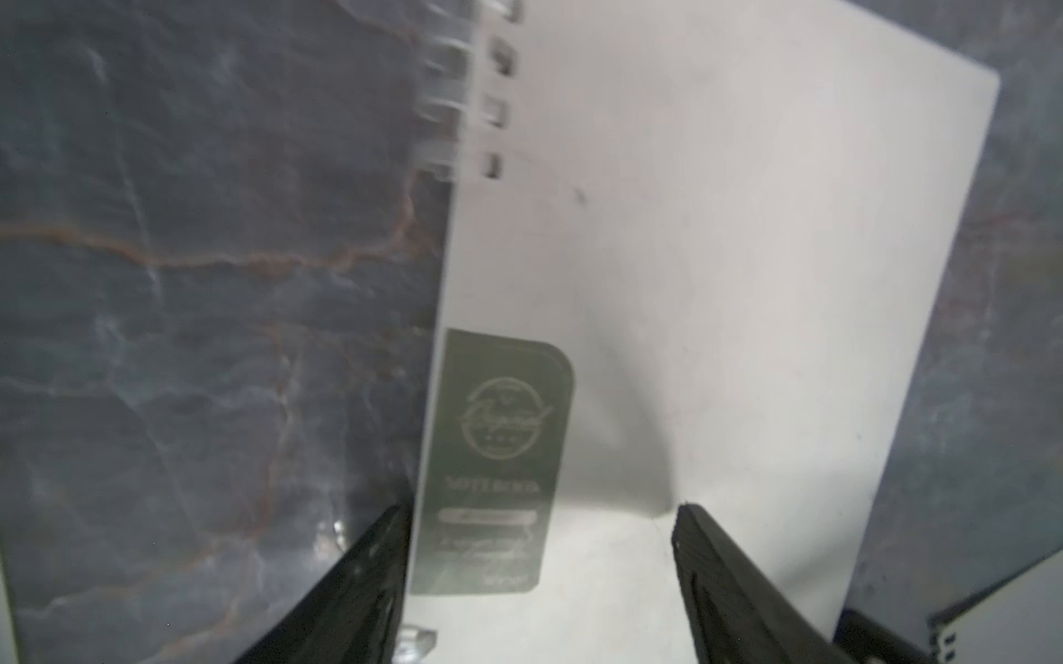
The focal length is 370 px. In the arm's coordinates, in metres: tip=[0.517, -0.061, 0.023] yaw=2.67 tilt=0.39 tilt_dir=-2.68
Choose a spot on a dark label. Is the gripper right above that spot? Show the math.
Dark label: pixel (501, 459)
Spot straight below the gripper: (530, 512)
Offset right in the picture ≈ -0.008 m
Offset up in the picture ≈ 0.016 m
Picture right, in the arm's axes = (cos(yaw), sin(yaw)) = (cos(2.67), sin(2.67)) = (-0.891, 0.454)
Picture up, in the arm's axes = (-sin(yaw), cos(yaw)) = (-0.454, -0.891)
Move = offset right × picture right + offset up × picture up = -0.008 × (-0.891, 0.454) + 0.016 × (-0.454, -0.891) = (0.000, -0.018) m
Goal = tip + move = (0.517, -0.061) + (0.000, -0.018) = (0.517, -0.079) m
Distance to move = √(0.000² + (-0.018)²) = 0.018 m
Lined up (within 0.02 m)? 0.018 < 0.02, so yes
